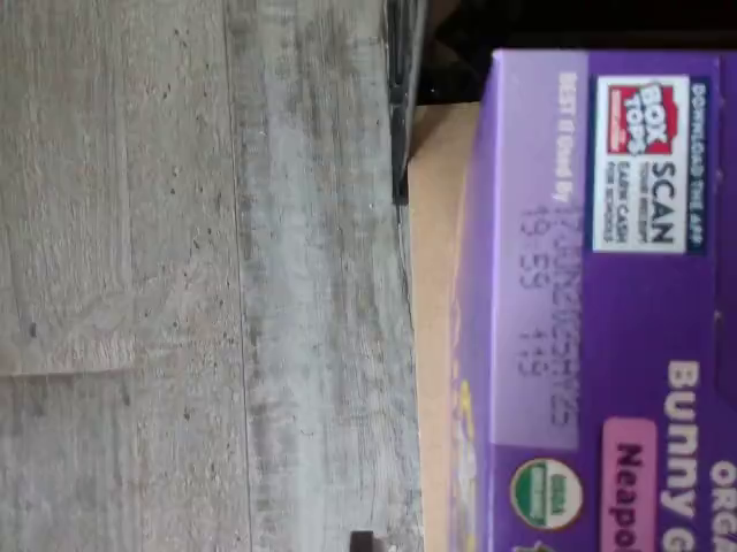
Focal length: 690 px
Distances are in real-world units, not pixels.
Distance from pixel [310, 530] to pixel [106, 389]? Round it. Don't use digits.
Five inches

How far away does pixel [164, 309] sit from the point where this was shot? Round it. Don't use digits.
Fifteen inches

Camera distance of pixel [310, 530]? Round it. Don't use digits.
Fourteen inches

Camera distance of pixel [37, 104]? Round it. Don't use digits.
Fifteen inches

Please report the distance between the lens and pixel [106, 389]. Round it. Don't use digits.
Fifteen inches

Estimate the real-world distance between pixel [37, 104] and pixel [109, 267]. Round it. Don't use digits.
Four inches

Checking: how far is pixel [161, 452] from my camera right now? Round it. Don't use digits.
Fourteen inches

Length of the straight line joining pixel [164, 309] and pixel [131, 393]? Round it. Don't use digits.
Two inches

